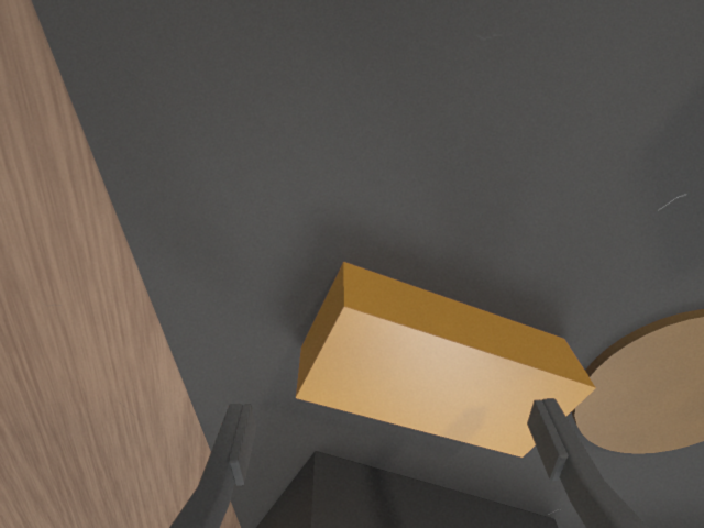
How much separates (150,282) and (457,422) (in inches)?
4.77

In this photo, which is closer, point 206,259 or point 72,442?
point 206,259

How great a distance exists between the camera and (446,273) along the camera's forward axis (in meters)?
0.150

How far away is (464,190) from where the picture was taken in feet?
0.438

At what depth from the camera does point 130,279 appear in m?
0.151

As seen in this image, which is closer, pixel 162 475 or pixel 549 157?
pixel 549 157

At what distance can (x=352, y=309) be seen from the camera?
0.127m

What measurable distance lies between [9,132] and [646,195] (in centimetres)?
19.3

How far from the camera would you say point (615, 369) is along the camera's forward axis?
6.81 inches

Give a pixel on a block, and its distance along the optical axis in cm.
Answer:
(433, 363), 14.0 cm

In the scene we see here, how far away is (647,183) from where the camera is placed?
134mm

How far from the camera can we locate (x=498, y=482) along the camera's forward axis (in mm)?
223

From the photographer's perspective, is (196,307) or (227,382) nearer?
(196,307)

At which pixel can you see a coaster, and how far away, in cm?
(648, 388), 18.0 cm

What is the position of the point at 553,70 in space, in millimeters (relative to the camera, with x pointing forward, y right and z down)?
(115, 55, -52)

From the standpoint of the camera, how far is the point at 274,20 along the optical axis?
10.7 cm

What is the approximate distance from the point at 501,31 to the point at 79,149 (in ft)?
0.401

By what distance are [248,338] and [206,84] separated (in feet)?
0.301

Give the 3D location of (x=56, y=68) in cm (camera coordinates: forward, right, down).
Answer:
(11.4, -7.9, -5.2)
